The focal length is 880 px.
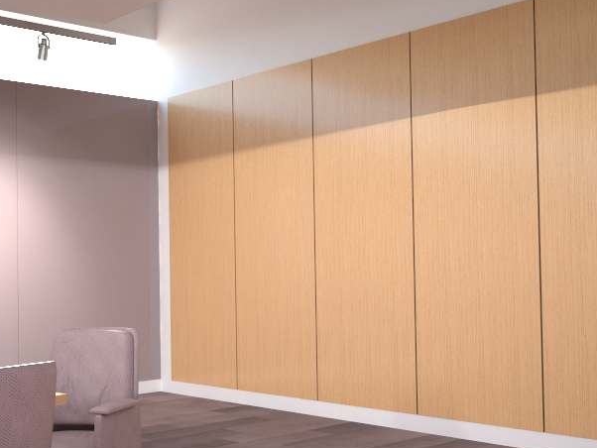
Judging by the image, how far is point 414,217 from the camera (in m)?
6.67

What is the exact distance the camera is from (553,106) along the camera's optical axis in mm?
5814

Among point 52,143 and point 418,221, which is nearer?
point 418,221

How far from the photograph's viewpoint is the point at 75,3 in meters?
6.10

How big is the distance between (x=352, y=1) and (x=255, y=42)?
124cm

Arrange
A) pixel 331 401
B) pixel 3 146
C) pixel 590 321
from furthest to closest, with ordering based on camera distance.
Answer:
pixel 3 146
pixel 331 401
pixel 590 321

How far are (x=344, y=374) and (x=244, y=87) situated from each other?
2844 millimetres

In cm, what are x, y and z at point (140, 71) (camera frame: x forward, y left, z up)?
(954, 170, 164)

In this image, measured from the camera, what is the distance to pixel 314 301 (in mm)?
7442

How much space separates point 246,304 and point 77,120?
2489 mm

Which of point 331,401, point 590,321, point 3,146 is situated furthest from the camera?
point 3,146

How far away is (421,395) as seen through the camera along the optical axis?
21.5ft

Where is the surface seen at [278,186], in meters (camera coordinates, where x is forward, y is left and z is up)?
(7.83, 0.18, 0.33)

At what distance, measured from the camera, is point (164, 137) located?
9.18 metres

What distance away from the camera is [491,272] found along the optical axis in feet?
20.1

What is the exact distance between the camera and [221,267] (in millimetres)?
8403

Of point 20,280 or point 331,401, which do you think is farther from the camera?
point 20,280

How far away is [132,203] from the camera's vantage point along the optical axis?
901 cm

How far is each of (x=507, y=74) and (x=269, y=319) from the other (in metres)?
3.10

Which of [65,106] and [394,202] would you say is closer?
[394,202]

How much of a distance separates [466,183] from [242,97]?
2.73 metres

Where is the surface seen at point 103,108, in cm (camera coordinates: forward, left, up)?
(885, 195, 116)

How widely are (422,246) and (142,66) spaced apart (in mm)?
4333
